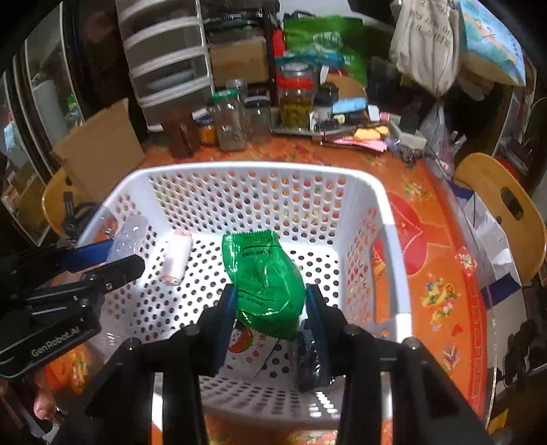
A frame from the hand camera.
Query: Is the spot at x=408, y=339 or is the spot at x=350, y=210 the farther one from the camera?
Result: That would be the spot at x=350, y=210.
Query: How far back from the lens is the spot at x=130, y=203 in centimeters? Roughly is fine.
Result: I'd say 23 cm.
Query: What's the range from the camera to the spot at x=130, y=324 in centimeters? Roughly is fine.
Result: Estimated at 22 cm.
Query: I need the actual distance from the spot at x=130, y=324 to the spot at x=350, y=210, not the on-screen one. Report lengths in centimeters. Roughly is fine.
Result: Around 31 cm.
Query: Tell me the distance between the camera and the spot at x=350, y=221. Report lengths in centimeters. Roughly is fine.
Result: Around 22 cm.
Query: Need depth of the spot at x=175, y=178 from the camera. Report lengths in centimeters. Roughly is fine.
Result: About 23 cm from the camera.
